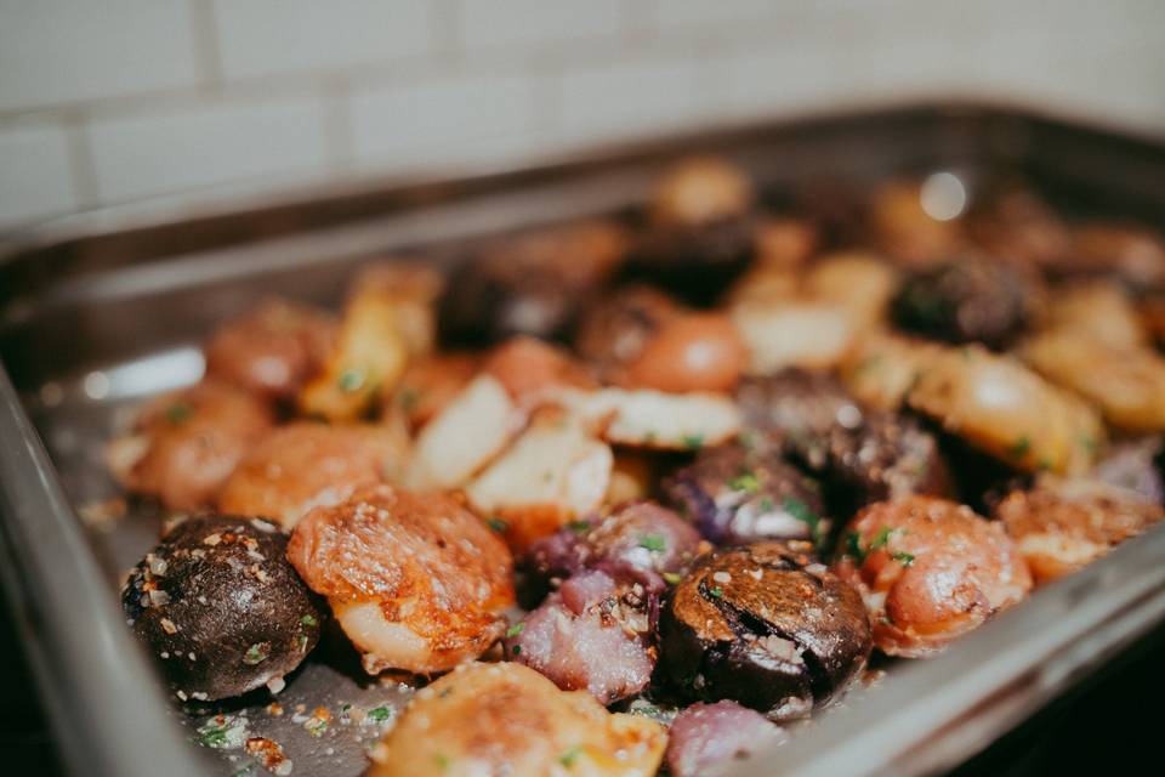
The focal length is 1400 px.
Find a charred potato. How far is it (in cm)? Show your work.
Pixel: (763, 630)
Opposite edges: (659, 628), (868, 633)
Span in pixels = √((868 - 659)² + (633 - 628)²) = 209 px
Physical span ≈ 4.1 cm
Depth = focal length × physical span / span in pixels = 1400 × 4.1 / 209 = 27.5 cm
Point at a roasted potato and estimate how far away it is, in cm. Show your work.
Pixel: (407, 578)
Opposite edges: (297, 525), (504, 627)
Span in pixels = √((504 - 297)² + (627 - 525)²) = 231 px
Physical span ≈ 4.7 cm
Depth = focal length × physical span / span in pixels = 1400 × 4.7 / 231 = 28.5 cm
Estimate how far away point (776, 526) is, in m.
0.31
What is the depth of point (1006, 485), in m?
0.33
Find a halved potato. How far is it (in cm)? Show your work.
Pixel: (1006, 409)
Opposite edges: (921, 373), (1096, 448)
Span in pixels = √((1096 - 921)² + (448 - 373)²) = 190 px
Physical span ≈ 4.4 cm
Depth = focal length × physical span / span in pixels = 1400 × 4.4 / 190 = 32.4 cm
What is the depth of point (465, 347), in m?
0.39
